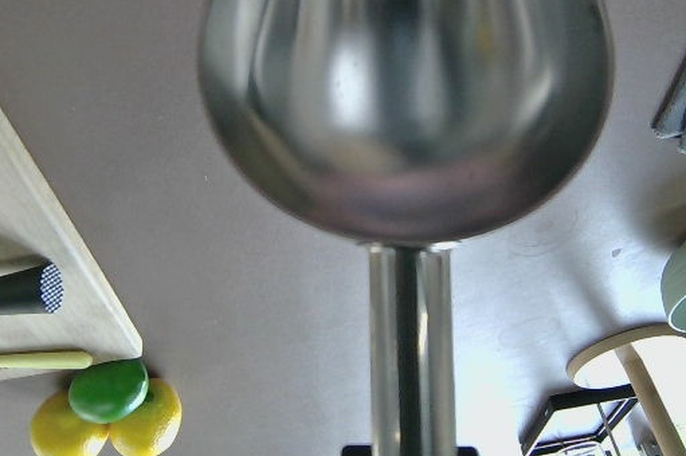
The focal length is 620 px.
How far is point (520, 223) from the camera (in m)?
0.503
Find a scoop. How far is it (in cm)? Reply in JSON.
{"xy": [406, 57], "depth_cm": 11.7}
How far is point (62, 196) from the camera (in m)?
0.390
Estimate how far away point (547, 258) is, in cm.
55.0
